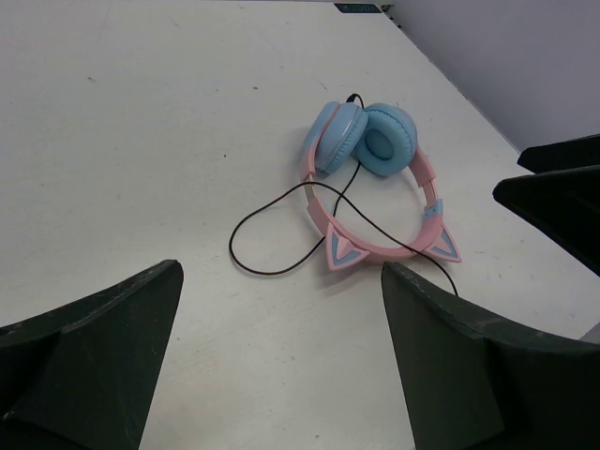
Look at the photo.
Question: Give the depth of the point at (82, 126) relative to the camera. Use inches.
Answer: about 15.9 in

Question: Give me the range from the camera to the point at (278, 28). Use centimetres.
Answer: about 61.5 cm

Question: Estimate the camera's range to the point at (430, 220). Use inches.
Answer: about 17.5 in

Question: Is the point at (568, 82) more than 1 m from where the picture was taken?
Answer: nope

